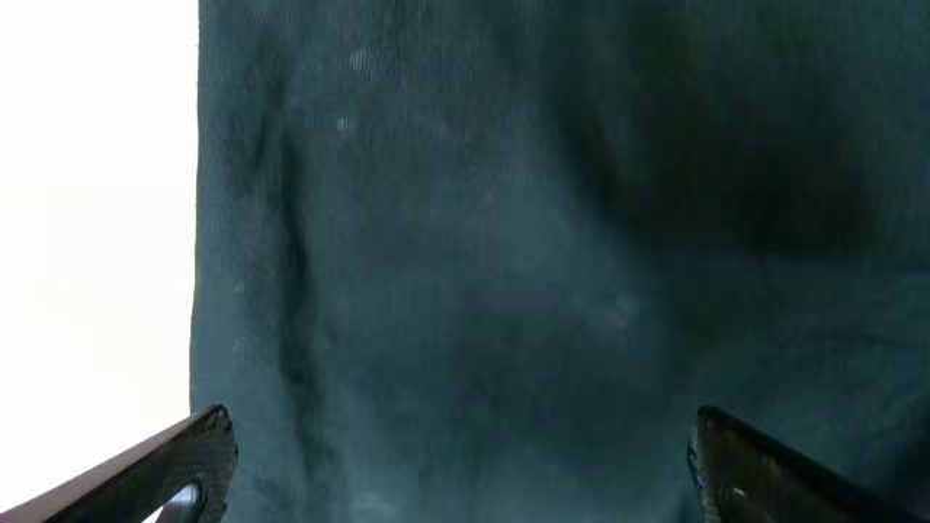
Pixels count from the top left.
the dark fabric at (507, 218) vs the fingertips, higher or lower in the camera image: higher
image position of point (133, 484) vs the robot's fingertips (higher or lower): lower
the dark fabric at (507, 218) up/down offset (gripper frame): up 25 mm
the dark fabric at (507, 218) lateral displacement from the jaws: right 12 mm
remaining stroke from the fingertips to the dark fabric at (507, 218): 53 mm
